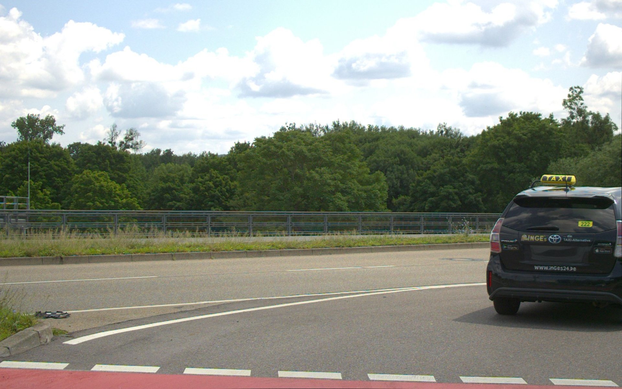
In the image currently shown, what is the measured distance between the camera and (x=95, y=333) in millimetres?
10541

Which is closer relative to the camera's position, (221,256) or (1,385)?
(1,385)

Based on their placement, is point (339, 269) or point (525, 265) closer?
point (525, 265)

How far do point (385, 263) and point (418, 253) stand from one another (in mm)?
3850

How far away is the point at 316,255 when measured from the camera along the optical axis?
2499 centimetres

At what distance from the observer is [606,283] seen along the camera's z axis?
38.1 ft

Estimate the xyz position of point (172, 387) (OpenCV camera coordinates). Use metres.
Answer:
(-1.01, 1.44, 8.18)

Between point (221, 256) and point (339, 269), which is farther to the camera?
point (221, 256)

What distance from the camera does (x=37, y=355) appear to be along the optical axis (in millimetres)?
9241

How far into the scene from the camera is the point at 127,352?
9.63 meters

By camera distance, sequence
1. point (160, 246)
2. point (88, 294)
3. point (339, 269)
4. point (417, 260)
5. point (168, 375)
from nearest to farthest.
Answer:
point (168, 375)
point (88, 294)
point (339, 269)
point (160, 246)
point (417, 260)

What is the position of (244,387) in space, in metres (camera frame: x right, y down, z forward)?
(-0.48, 1.46, 8.26)

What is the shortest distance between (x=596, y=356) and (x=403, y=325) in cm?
246

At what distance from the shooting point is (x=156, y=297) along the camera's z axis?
47.3ft

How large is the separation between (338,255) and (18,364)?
54.0ft

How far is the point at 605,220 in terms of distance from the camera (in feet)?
38.5

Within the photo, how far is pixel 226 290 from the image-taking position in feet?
51.4

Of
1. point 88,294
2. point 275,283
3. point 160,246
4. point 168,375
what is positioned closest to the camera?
point 168,375

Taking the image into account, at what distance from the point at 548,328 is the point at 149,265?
33.3 ft

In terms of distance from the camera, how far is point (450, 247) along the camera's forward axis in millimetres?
28473

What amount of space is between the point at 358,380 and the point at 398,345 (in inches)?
76.1

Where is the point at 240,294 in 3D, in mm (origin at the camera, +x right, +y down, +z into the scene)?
(-929, 1398, 15113)

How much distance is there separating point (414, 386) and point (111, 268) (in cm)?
1173
